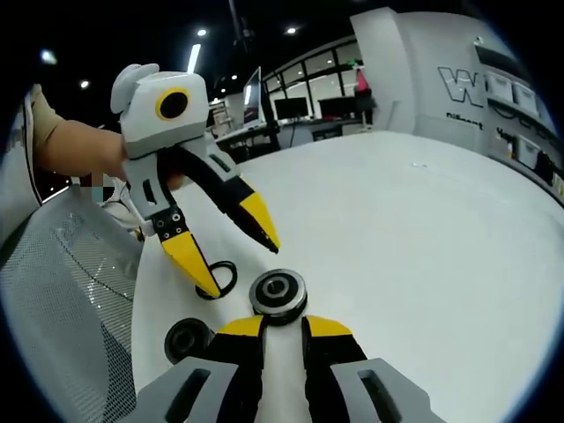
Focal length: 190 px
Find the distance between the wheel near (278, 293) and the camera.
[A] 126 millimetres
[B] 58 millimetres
[A] 126 millimetres
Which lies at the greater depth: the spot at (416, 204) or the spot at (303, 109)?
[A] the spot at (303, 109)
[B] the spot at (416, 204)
[A] the spot at (303, 109)
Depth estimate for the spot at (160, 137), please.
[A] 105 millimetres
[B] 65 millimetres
[A] 105 millimetres
